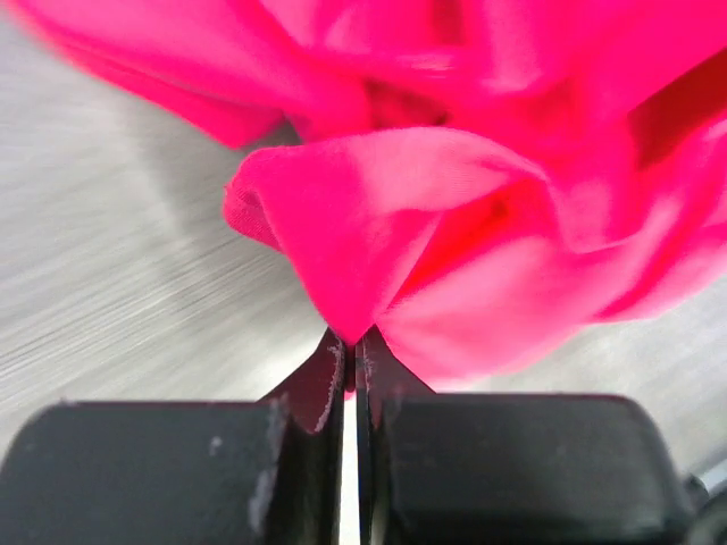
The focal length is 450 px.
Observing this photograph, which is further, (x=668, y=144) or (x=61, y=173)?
(x=668, y=144)

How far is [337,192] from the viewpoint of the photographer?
0.151 meters

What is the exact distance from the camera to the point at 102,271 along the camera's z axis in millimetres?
189

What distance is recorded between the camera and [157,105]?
184 millimetres

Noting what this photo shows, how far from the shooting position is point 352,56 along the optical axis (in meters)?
0.172

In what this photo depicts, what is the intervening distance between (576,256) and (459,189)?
2.74 inches

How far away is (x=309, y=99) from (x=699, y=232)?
0.195 meters

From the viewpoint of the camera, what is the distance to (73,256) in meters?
0.186

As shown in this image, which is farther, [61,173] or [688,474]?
[688,474]

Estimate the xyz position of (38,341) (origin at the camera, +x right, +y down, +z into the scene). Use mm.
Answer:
(-139, 28, 187)

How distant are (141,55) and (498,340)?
187mm

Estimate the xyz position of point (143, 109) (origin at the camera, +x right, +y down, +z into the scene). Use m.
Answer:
(-0.092, -0.069, 0.184)

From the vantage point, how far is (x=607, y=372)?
258 mm

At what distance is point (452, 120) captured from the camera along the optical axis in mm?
194

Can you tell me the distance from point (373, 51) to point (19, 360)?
0.194 metres

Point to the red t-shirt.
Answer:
[386,217]

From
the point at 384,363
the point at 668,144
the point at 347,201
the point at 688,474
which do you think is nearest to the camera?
the point at 384,363

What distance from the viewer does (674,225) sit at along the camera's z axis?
21.1 cm
